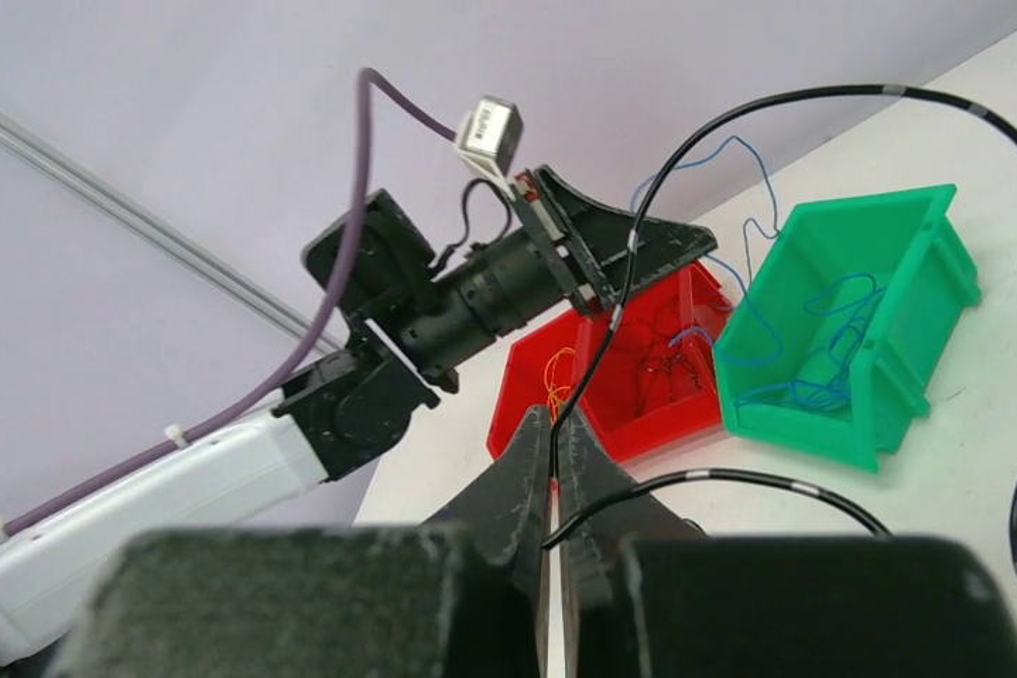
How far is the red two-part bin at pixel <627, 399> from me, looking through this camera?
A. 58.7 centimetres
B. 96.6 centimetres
A

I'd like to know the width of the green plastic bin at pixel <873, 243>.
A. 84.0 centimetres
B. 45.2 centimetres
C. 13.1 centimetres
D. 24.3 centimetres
C

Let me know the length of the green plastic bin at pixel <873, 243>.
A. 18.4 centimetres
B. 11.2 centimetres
A

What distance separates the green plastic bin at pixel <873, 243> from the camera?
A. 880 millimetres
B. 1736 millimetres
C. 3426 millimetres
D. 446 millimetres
D

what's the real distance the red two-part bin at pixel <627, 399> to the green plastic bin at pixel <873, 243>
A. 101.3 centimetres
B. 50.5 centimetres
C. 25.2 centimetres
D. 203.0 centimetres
C

